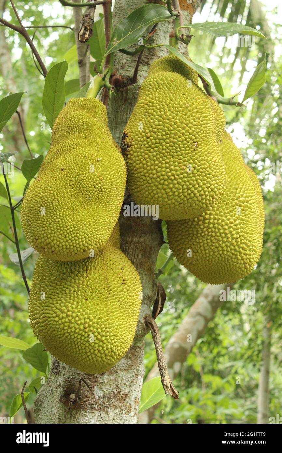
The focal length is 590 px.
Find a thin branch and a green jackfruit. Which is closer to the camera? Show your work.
Thin branch: pixel (16, 234), depth ≈ 156.3 cm
Green jackfruit: pixel (175, 144), depth ≈ 127.1 cm
Compare the depths: 127.1 < 156.3
Closer to the camera: green jackfruit
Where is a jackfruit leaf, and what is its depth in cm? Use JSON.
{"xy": [226, 29], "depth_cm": 138.5}
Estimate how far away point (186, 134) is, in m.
1.280
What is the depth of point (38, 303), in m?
1.229
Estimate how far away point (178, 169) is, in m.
1.264
